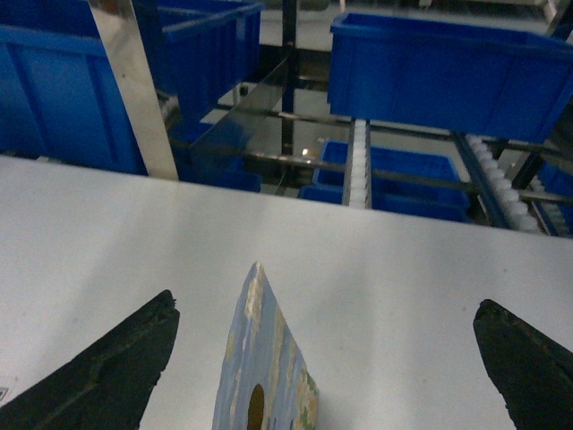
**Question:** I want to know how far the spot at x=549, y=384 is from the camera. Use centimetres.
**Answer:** ~7.5 cm

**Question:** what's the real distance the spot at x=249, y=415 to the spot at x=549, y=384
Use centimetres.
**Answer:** ~8.5 cm

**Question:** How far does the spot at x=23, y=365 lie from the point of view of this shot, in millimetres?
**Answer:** ~264 mm

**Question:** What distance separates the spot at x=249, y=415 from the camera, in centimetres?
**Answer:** ~11.7 cm

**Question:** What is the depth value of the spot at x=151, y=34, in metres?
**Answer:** ~0.302 m

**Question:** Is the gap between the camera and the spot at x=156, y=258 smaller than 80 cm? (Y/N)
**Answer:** Y

